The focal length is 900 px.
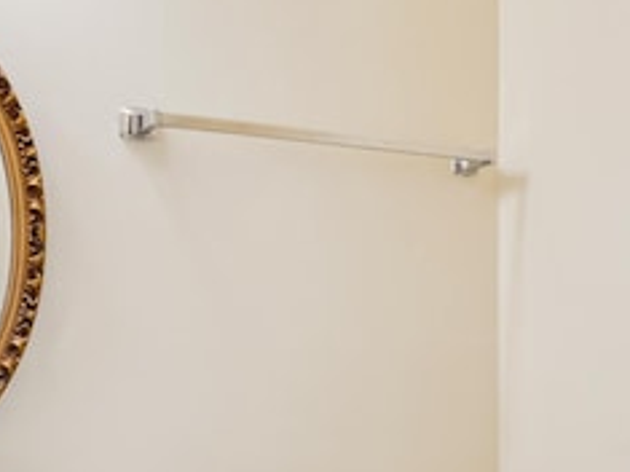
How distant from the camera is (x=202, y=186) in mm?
1538

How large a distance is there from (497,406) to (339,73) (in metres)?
0.73

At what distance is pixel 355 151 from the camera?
1694 mm

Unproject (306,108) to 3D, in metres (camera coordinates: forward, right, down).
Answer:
(1.66, -0.01, -0.22)

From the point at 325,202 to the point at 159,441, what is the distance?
0.52 metres

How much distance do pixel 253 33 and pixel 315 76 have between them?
135 mm

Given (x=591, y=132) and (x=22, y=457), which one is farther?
(x=591, y=132)

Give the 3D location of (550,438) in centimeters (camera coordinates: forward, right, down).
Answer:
(167, 45, 39)

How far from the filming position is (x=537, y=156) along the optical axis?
1752mm

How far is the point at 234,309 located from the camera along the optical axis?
1546 millimetres

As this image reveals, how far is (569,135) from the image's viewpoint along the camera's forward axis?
1.68 metres

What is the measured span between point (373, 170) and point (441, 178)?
153 millimetres

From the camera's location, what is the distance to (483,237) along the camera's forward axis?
182 cm

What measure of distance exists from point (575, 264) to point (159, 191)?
0.75m

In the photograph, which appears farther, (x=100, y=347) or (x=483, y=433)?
(x=483, y=433)

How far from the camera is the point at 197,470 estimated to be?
1.49 meters

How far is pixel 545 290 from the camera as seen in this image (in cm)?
170

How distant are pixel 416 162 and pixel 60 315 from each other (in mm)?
734

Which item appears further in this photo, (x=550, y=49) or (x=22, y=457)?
(x=550, y=49)

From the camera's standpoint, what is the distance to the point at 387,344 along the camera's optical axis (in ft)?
5.55

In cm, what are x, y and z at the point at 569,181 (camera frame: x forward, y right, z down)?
(167, 47, -10)
